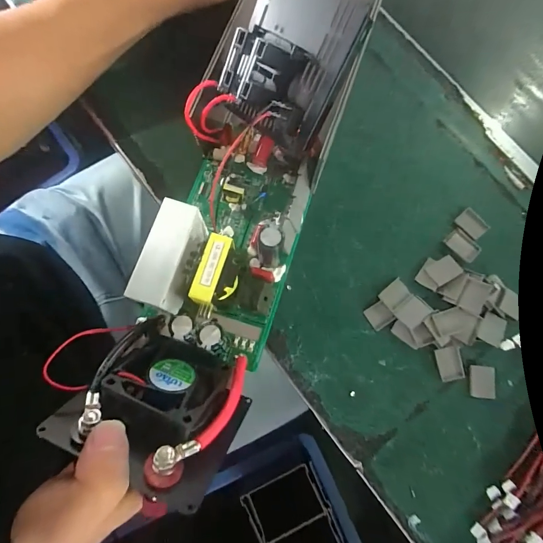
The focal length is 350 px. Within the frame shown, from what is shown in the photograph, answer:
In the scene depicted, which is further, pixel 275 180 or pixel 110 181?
pixel 110 181

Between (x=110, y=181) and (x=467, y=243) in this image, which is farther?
(x=110, y=181)

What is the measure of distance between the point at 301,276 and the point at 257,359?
0.254ft

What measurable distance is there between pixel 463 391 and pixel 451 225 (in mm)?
134

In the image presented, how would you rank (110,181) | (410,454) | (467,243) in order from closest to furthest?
(410,454) → (467,243) → (110,181)

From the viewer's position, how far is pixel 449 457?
0.26 m

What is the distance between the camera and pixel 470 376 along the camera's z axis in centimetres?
26.7

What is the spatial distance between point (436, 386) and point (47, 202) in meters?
0.50

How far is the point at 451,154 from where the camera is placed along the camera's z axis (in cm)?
30.7

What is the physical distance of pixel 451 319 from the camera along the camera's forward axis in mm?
268

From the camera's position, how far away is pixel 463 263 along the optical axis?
0.28m

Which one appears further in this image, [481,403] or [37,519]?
[481,403]

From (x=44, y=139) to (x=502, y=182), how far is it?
95.2 cm

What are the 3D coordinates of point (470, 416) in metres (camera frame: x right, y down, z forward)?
(0.150, 0.110, 0.261)

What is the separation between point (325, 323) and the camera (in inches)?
10.91

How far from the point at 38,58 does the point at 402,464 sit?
40.3 cm

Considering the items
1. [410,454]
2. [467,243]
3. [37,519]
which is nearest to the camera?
[37,519]

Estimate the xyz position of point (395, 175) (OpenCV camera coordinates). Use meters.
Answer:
(0.107, -0.083, 0.298)

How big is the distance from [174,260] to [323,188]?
14.2 cm

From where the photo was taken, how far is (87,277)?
17.02 inches

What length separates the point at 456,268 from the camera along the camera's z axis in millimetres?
280

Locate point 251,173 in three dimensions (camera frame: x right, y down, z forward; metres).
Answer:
(-0.017, -0.082, 0.290)

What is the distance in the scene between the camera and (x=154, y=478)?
18.0cm
